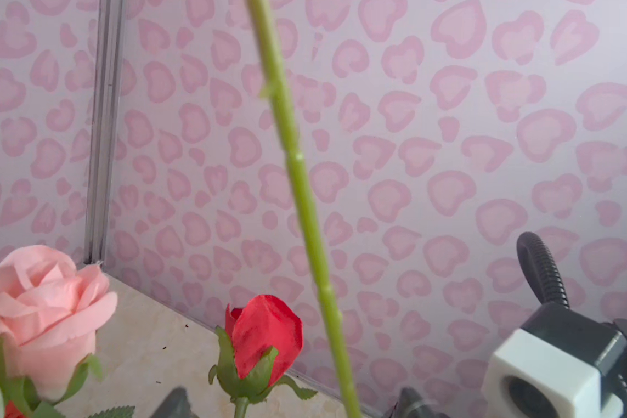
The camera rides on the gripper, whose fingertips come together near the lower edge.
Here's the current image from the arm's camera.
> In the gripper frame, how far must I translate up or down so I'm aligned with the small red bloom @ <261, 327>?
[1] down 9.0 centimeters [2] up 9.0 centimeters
[1]
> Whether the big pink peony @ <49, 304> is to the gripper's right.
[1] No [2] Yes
[1]
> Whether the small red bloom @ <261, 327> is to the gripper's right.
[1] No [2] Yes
[1]
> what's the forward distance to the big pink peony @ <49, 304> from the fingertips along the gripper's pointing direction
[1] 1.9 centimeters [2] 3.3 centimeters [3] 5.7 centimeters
[3]
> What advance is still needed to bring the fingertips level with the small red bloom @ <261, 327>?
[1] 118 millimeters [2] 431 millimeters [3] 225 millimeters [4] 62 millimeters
[1]
